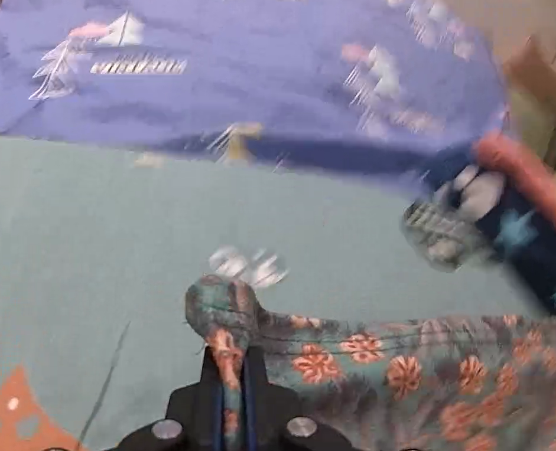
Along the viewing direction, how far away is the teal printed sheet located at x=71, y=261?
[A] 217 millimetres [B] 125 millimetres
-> A
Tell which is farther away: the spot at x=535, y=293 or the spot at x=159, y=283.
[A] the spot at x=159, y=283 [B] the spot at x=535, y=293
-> B
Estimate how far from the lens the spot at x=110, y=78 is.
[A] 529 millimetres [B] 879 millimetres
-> A
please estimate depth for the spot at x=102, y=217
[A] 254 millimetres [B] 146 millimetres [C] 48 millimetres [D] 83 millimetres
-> A
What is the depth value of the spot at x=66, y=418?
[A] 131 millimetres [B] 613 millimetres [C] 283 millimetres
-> A
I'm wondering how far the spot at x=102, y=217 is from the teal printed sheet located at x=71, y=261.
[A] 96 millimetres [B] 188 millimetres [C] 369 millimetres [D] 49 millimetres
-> D
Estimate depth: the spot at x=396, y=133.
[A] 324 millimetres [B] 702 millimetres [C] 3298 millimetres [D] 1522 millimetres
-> B
